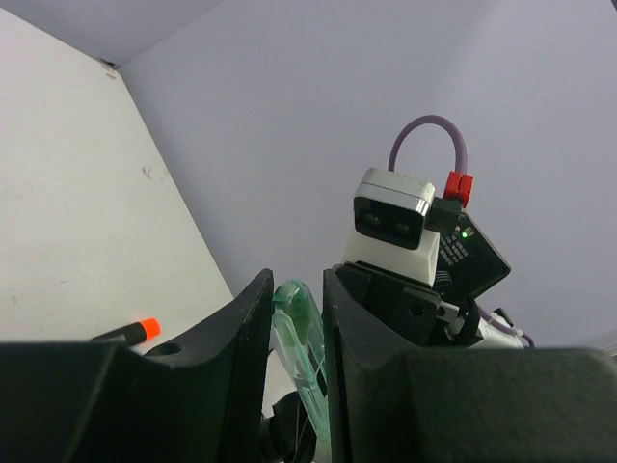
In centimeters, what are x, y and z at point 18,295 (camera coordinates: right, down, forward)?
(-28.8, 5.9, 36.1)

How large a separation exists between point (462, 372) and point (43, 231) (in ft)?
1.667

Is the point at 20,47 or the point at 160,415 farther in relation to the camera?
the point at 20,47

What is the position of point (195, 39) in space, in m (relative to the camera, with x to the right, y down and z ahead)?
(-0.266, -0.436, 0.831)

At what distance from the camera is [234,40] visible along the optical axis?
2.693 feet

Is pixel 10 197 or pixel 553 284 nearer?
pixel 10 197

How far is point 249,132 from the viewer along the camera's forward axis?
829 mm

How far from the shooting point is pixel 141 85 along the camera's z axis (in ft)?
2.801

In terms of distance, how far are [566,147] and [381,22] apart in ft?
1.481

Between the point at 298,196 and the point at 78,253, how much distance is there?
45.7 centimetres

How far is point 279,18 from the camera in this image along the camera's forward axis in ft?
2.644

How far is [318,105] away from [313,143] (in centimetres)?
8.1

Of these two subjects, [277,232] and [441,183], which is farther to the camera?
[277,232]

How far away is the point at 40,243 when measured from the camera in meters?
0.414

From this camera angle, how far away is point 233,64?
2.705 feet

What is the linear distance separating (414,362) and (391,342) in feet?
0.145

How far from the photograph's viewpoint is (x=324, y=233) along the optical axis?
821mm

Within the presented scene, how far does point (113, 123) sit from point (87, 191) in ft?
0.720

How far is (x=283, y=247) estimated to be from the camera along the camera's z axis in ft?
2.736

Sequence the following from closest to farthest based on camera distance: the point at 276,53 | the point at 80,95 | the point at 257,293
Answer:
1. the point at 257,293
2. the point at 80,95
3. the point at 276,53

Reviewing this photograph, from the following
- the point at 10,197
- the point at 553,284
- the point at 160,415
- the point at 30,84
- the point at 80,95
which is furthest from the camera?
the point at 553,284

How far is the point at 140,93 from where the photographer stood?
2.805 ft

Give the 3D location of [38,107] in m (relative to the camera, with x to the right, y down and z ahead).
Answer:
(-0.384, -0.176, 0.516)
